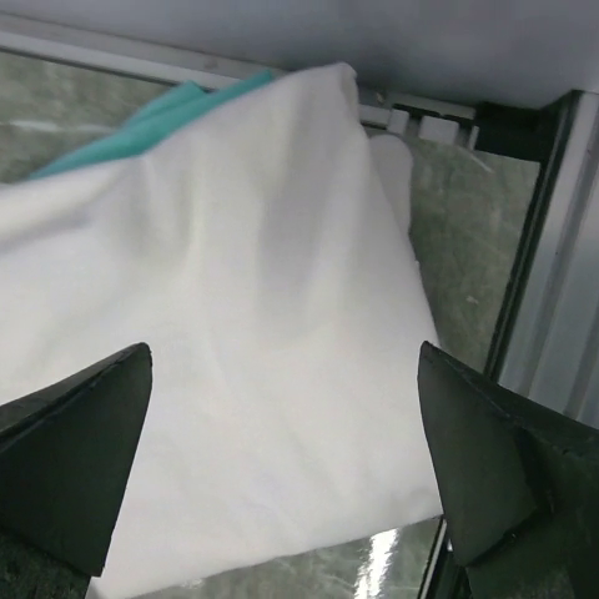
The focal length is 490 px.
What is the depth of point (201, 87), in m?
0.289
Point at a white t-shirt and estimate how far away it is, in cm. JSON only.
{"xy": [202, 337], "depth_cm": 24.4}
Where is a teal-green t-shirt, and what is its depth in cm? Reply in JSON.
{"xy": [159, 115], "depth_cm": 26.8}
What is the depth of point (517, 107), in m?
0.291
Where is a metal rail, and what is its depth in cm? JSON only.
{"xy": [589, 250], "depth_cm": 26.8}
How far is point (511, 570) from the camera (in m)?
0.083
